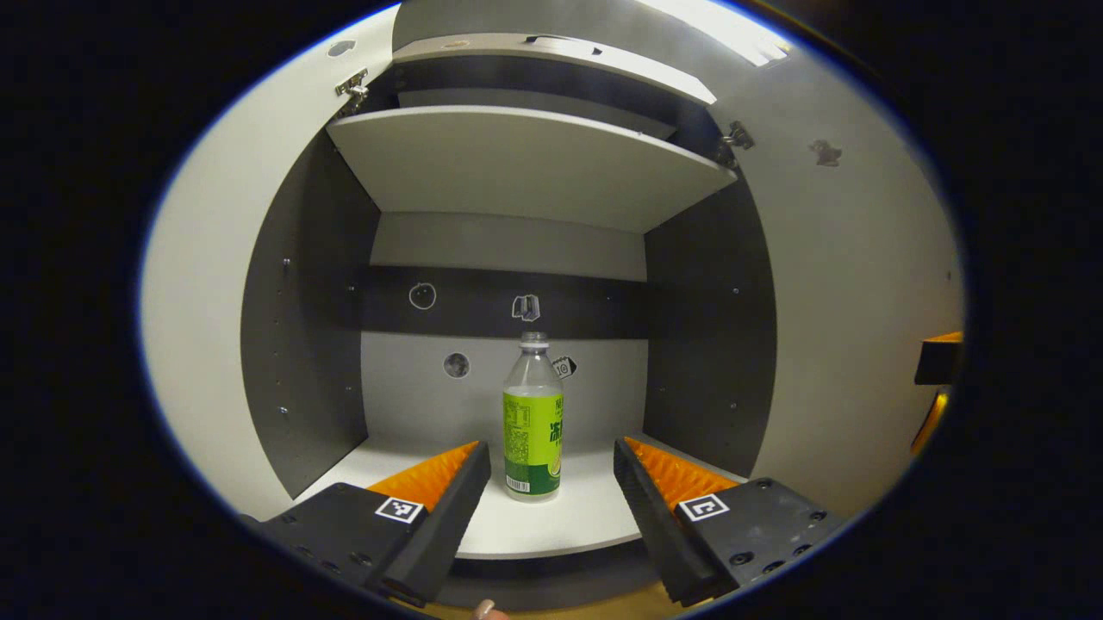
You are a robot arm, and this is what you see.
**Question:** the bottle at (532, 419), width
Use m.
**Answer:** 0.058 m wide.

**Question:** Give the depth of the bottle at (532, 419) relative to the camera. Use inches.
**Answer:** Depth: 9.3 in.

